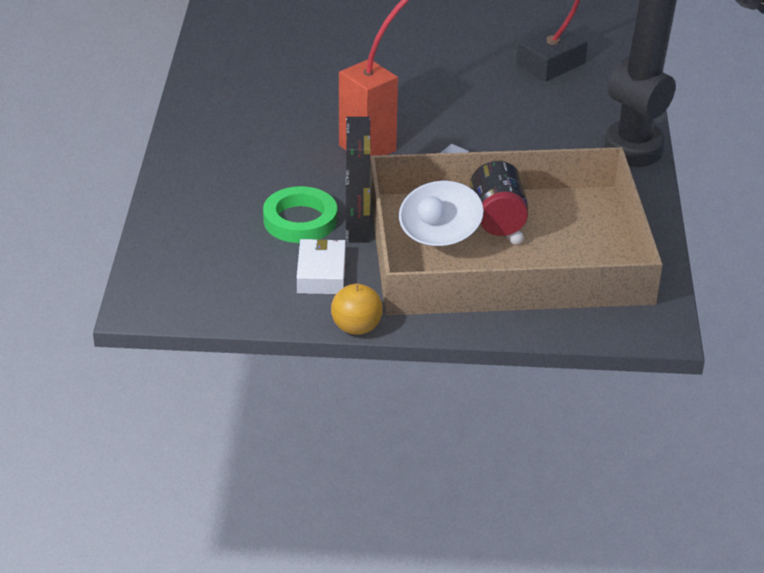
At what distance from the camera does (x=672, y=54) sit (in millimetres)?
4618

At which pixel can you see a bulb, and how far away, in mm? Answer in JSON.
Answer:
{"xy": [515, 238], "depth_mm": 2489}

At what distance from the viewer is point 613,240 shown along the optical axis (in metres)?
2.517

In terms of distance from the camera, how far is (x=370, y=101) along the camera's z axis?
8.513ft

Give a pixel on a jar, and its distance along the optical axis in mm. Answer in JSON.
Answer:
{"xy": [501, 198], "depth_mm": 2441}

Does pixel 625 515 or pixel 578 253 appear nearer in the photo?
pixel 578 253

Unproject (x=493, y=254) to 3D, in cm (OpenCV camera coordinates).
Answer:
(17.0, -4.8, 248.5)

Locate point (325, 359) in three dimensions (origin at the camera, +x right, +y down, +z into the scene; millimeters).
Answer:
(-124, 162, 3591)

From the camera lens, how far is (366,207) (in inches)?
97.04

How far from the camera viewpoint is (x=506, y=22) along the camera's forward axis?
3.034 meters

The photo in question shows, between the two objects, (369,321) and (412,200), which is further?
(412,200)

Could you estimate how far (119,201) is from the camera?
4037 mm

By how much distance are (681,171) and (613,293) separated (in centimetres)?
186.6

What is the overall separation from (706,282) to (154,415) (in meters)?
1.328

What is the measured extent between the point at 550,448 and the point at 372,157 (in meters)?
1.056

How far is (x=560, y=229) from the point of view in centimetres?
253.7

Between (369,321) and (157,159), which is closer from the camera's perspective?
(369,321)

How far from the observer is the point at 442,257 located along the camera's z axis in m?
2.477

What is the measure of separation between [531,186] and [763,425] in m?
1.107
